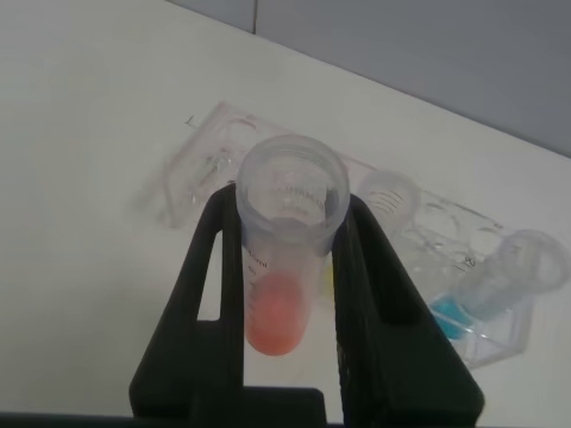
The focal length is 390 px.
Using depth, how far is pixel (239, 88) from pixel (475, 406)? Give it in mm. roughly 382 millimetres
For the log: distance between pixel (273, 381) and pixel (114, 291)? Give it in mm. roughly 131 millimetres
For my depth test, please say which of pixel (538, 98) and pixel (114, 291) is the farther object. pixel (538, 98)
